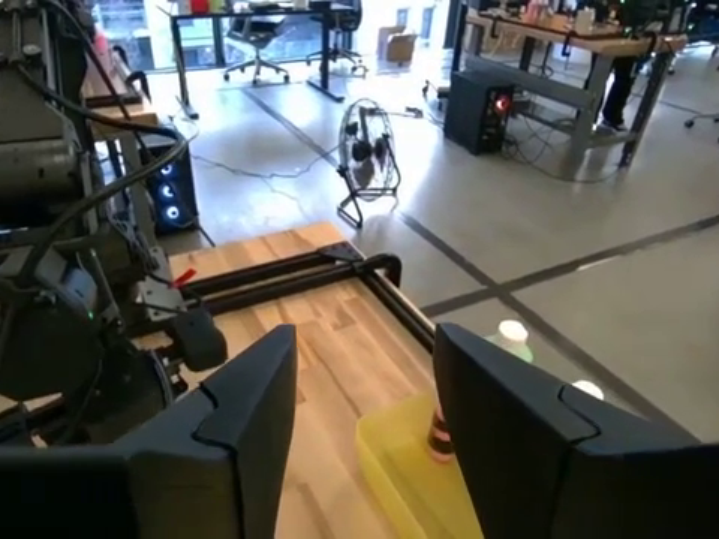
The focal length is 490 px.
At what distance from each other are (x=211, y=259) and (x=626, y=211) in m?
2.835

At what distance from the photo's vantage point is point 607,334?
204.3 centimetres

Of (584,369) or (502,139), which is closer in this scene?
(584,369)

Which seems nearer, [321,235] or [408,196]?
[321,235]

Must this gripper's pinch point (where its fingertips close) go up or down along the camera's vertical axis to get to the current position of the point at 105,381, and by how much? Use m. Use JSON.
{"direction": "down", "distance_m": 0.057}

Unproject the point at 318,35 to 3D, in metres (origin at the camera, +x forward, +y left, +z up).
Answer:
(4.978, 0.428, 2.417)

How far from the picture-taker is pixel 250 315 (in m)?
0.716

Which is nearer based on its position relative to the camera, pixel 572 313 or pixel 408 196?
pixel 572 313

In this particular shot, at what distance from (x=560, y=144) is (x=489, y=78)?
2.426 feet

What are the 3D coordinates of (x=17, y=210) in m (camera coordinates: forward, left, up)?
(0.294, 0.217, 0.037)

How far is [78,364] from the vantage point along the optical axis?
0.267 m

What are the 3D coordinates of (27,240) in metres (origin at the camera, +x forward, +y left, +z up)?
(0.288, 0.205, 0.018)

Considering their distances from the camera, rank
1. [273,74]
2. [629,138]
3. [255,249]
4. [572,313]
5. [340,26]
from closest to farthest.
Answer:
[255,249], [572,313], [629,138], [340,26], [273,74]

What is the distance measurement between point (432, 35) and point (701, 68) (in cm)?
287.5

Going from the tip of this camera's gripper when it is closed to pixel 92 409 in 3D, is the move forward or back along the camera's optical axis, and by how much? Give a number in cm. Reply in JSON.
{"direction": "forward", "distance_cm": 20.0}

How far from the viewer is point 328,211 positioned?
2751 mm

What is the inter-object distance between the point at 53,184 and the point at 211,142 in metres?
3.482

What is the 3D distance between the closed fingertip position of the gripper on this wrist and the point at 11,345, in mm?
236

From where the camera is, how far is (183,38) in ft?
14.409

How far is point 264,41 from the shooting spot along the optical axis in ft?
15.206

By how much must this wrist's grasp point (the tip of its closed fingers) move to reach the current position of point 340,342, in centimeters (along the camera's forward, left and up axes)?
(57.4, 3.1, -8.4)

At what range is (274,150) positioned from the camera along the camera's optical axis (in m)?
3.484

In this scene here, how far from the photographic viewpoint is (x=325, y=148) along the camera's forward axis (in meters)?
3.550

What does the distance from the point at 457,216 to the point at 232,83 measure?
3.249 m

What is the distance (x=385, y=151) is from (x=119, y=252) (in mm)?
2359

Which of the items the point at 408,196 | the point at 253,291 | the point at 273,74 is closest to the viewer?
the point at 253,291

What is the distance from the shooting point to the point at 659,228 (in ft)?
9.204
